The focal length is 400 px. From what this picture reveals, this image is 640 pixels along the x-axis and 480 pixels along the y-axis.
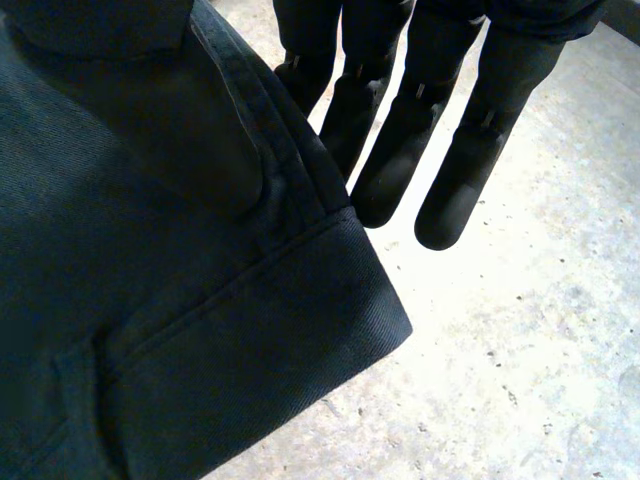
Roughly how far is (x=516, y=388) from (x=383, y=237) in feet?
1.202

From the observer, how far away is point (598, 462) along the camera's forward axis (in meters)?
0.667

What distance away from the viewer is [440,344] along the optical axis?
0.726 m

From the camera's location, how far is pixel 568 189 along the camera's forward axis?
0.873m

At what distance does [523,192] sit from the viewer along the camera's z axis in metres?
0.863

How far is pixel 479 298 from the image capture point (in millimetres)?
764

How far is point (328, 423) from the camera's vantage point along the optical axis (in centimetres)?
66.7

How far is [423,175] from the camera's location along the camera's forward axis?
85.7 centimetres

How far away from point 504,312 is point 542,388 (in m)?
0.146

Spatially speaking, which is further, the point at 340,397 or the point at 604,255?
the point at 604,255

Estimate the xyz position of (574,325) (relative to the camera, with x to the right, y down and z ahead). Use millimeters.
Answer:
(501, 172, 758)

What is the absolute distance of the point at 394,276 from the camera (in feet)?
2.530

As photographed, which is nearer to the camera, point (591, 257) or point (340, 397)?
point (340, 397)

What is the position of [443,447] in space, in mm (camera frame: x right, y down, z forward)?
(215, 357, 662)

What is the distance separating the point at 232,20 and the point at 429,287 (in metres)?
0.812

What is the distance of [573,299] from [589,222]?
187mm

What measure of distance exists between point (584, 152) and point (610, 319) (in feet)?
1.288

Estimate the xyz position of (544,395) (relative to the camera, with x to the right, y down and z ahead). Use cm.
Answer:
(41.2, 28.7, 70.5)

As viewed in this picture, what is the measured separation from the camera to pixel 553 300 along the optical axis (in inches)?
30.48
